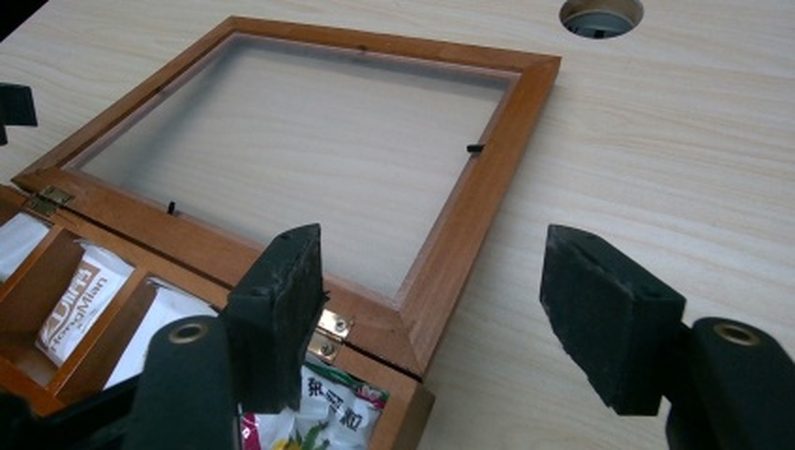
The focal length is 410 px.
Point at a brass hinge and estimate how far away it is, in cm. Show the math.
Location: (332, 330)
Endpoints: (318, 357), (339, 315)
Size in the image = √((339 - 318)² + (357 - 315)²) = 47 px
True size ≈ 1.6 cm
Depth = focal length · true size / size in the image = 410 · 1.6 / 47 = 14.0 cm
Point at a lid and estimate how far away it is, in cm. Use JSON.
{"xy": [349, 130], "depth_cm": 25.9}
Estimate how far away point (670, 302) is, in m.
0.065
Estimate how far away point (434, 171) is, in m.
0.232
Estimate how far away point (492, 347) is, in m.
0.182
